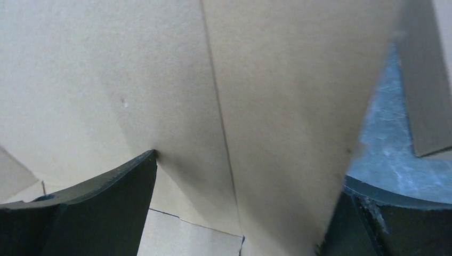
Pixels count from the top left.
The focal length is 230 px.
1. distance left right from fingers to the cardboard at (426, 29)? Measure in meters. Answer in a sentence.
Relative to the jaws, the side-to-side position of the cardboard at (426, 29) is 0.185 meters to the right.
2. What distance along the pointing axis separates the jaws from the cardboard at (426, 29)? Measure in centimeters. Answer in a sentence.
The along-axis distance from the fingertips to the cardboard at (426, 29) works out to 12.0 centimeters.
